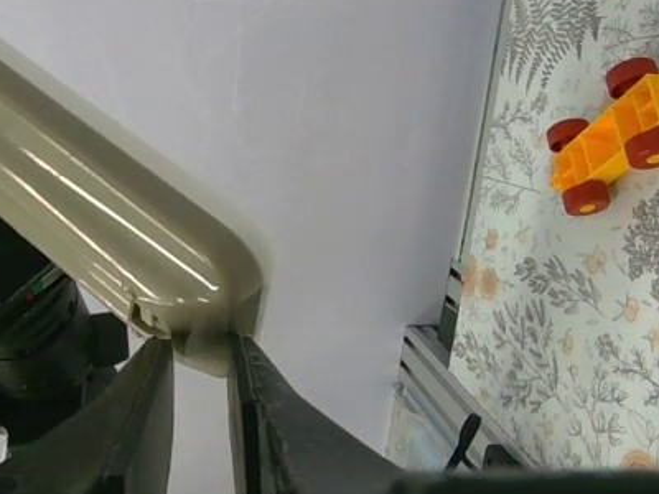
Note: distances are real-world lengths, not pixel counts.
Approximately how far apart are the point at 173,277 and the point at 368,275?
0.66 metres

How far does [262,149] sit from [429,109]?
0.565 ft

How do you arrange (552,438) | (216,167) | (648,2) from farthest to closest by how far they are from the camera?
(216,167) > (552,438) > (648,2)

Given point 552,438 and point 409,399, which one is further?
point 409,399

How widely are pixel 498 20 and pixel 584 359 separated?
1.095ft

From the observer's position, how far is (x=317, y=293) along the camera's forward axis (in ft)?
2.55

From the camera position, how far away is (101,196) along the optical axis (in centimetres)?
13.2

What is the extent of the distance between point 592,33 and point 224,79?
1.033ft

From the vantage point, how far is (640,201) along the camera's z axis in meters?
0.48

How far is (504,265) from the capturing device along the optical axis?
2.053 feet

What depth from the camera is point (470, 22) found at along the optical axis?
726mm

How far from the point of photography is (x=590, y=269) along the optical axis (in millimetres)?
521

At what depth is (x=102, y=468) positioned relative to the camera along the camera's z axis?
7.6cm

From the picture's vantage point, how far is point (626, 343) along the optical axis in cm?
48.4

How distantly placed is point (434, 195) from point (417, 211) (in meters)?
0.02

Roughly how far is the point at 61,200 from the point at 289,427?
0.07 metres

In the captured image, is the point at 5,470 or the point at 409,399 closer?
the point at 5,470

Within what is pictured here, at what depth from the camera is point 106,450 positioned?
0.08 m

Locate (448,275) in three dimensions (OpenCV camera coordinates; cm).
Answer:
(12.1, 3.1, 78.0)

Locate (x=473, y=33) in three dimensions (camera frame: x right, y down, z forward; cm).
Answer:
(13.6, -20.7, 73.1)

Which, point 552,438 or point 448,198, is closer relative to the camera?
point 552,438

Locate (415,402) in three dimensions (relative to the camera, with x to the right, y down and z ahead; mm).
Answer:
(89, 167, 785)

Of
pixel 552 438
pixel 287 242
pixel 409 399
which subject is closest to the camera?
pixel 552 438
